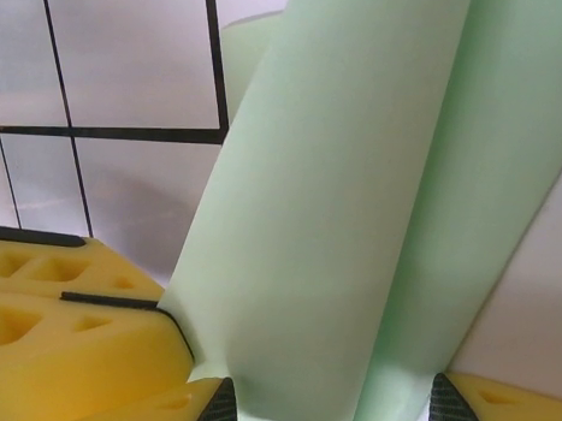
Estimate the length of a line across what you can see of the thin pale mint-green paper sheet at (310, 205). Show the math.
Physical size ≈ 3.8 cm
Edges: (211, 177), (405, 233)
Size in the image = √((405 - 211)² + (233 - 177)²) = 202 px
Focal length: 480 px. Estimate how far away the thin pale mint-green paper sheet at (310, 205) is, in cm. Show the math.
Distance = focal length × physical size / size in the image = 480 × 3.8 / 202 = 9.0 cm
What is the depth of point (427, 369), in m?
0.092
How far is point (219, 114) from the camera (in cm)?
11.9
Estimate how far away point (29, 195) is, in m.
0.240
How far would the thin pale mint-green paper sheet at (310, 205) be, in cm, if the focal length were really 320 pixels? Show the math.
Distance = focal length × physical size / size in the image = 320 × 3.8 / 202 = 6.0 cm
